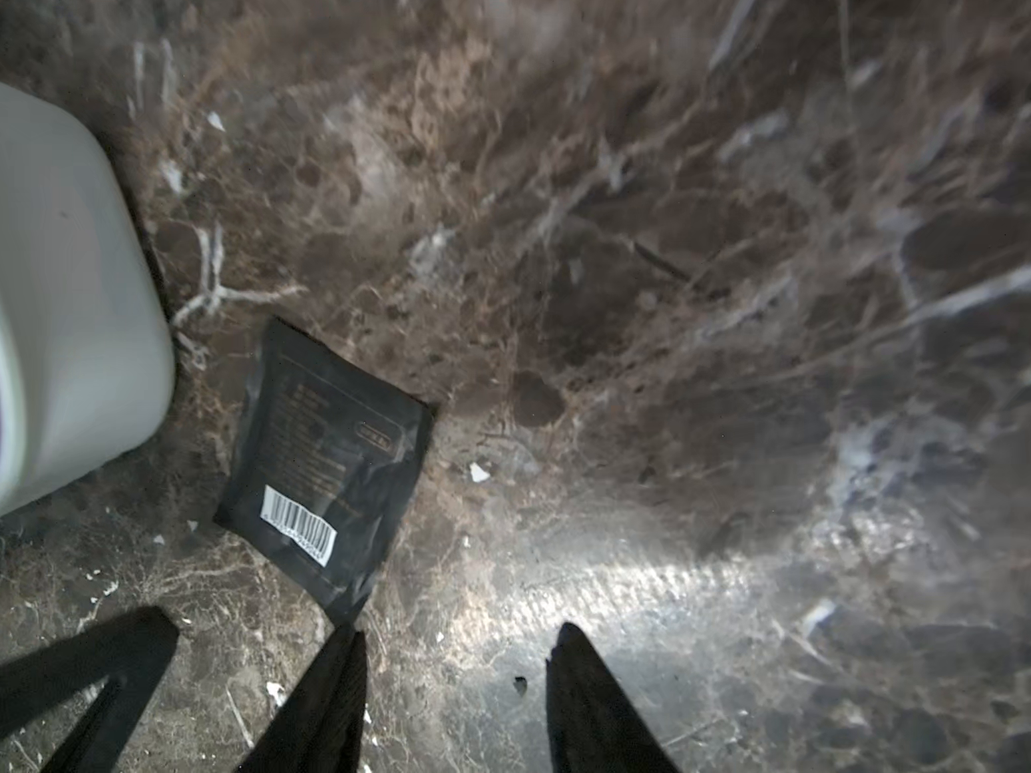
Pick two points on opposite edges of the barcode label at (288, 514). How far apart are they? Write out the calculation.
True size ≈ 3.5 cm
Endpoints: (263, 495), (331, 549)
Apparent size = √((331 − 263)² + (549 − 495)²) = 87 px
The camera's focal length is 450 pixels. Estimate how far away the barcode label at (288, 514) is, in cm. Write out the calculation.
Distance = focal length × true size ÷ apparent size = 450 × 3.5 ÷ 87 = 18.1 cm
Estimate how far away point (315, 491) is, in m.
0.17
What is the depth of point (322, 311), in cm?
16.3
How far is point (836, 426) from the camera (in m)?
0.11
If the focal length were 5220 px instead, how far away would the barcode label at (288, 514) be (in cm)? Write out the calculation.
Distance = focal length × true size ÷ apparent size = 5220 × 3.5 ÷ 87 = 210.0 cm
